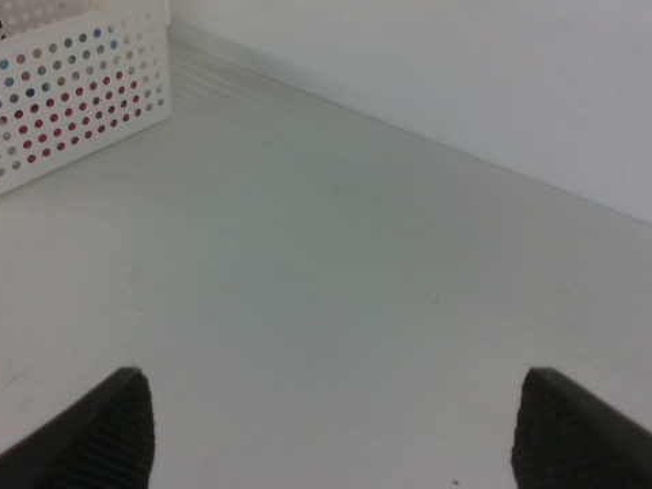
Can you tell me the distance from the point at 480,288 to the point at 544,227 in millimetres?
113

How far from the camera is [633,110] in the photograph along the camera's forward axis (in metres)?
0.552

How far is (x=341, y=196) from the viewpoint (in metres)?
0.607

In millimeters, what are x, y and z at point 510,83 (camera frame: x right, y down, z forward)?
(179, -157, 608)

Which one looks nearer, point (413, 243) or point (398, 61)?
point (413, 243)

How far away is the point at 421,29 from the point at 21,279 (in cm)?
44.9

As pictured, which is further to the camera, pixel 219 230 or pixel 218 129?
pixel 218 129

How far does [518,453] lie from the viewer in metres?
0.119

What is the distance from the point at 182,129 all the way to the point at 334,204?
0.699 feet

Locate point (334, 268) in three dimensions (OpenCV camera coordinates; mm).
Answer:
(8, 21, 530)

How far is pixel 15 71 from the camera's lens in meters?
0.523

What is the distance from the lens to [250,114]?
2.363ft

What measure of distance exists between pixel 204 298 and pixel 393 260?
0.546 ft

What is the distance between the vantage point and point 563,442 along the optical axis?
0.101m

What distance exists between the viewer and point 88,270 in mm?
514

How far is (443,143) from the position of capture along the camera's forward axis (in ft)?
2.269

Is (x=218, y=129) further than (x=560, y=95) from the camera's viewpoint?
Yes
